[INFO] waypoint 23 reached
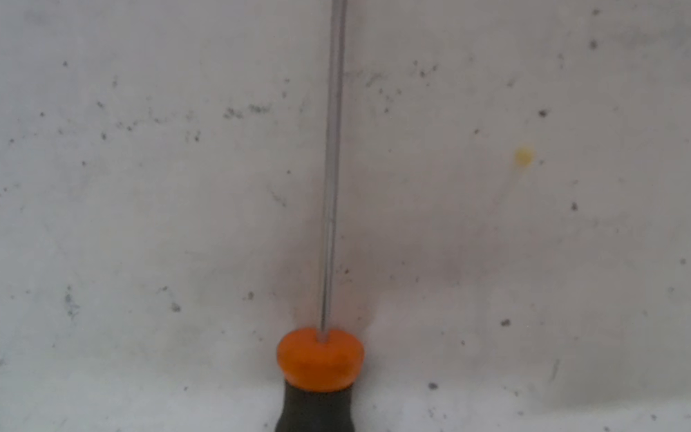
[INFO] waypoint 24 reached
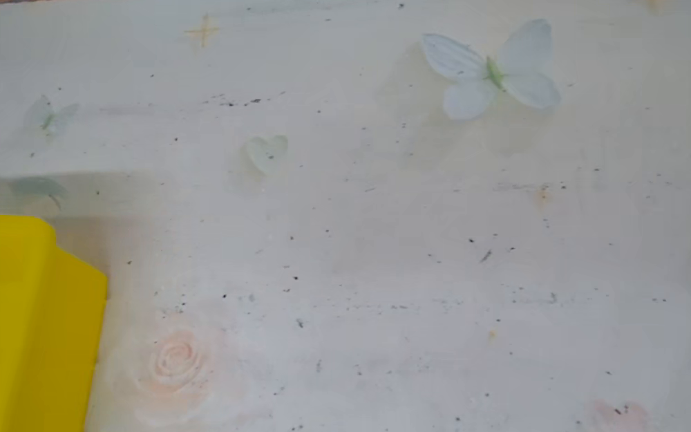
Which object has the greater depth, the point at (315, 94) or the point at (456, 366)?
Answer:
point at (315, 94)
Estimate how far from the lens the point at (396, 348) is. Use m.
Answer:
0.296
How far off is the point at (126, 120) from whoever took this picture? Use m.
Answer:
0.397
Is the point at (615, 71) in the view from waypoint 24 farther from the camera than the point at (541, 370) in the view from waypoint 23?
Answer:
yes
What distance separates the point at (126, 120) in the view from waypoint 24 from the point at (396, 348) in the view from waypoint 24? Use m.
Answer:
0.281
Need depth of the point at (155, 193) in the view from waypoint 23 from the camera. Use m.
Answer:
0.114
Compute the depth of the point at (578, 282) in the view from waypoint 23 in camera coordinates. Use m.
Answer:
0.106
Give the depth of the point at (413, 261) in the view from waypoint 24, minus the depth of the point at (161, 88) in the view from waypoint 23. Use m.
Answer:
0.207
